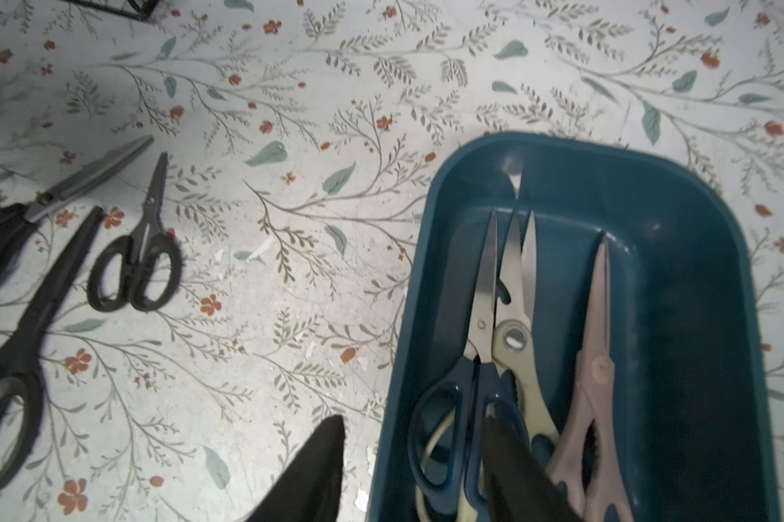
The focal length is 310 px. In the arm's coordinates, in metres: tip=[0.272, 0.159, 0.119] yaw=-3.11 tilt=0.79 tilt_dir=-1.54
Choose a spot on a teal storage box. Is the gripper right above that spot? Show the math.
Teal storage box: at (694, 322)
Spot straight below the gripper: (417, 404)
Gap right in the picture ≈ 0.152 m
Gap up in the picture ≈ 0.041 m
Picture right, in the arm's axes = (cos(yaw), sin(yaw)) = (cos(-3.11), sin(-3.11)) = (-1.000, -0.032)
Picture up, in the arm's axes = (-sin(yaw), cos(yaw)) = (0.032, -1.000)
Move = gap right * picture right + gap up * picture up = 0.152 * (-1.000, -0.032) + 0.041 * (0.032, -1.000) = (-0.151, -0.046) m
Target = tip + move = (0.272, 0.159) + (-0.151, -0.046) = (0.121, 0.113) m
Distance to move = sqrt((-0.151)^2 + (-0.046)^2) = 0.158 m
Lined up (within 0.02 m)? 0.158 >= 0.02, so no
